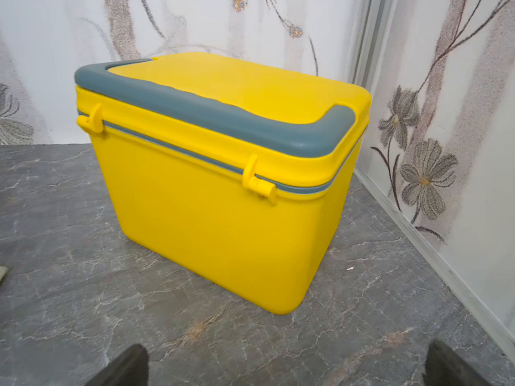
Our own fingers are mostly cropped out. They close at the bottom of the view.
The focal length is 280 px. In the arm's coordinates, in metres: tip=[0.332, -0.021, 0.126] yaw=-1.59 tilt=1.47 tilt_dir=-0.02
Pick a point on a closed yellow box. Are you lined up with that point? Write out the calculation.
Closed yellow box: pixel (224, 204)
Spot straight below the gripper: below the picture
Gap right in the picture ≈ -0.043 m
Gap up in the picture ≈ 0.114 m
Picture right, in the arm's axes = (cos(yaw), sin(yaw)) = (cos(-1.59), sin(-1.59)) = (-0.019, -1.000)
Picture up, in the arm's axes = (-sin(yaw), cos(yaw)) = (1.000, -0.019)
Move = gap right × picture right + gap up × picture up = -0.043 × (-0.019, -1.000) + 0.114 × (1.000, -0.019) = (0.115, 0.041) m
New position = tip + move = (0.332, -0.021) + (0.115, 0.041) = (0.447, 0.020) m
Distance to move = √(0.115² + 0.041²) = 0.122 m
Lined up (within 0.02 m)? 0.122 ≥ 0.02, so no
